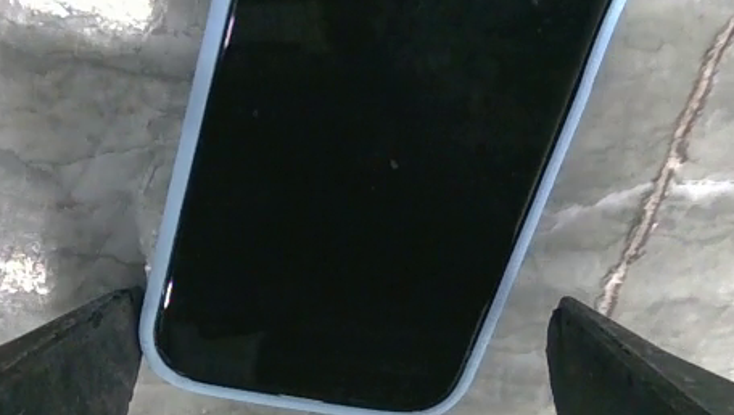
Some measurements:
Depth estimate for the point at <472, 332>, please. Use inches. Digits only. 6.3
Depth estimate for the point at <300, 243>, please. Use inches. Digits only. 5.7
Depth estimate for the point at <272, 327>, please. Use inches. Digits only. 5.8
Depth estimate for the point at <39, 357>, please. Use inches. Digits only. 4.1
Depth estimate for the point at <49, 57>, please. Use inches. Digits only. 5.2
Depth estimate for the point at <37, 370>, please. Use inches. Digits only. 4.0
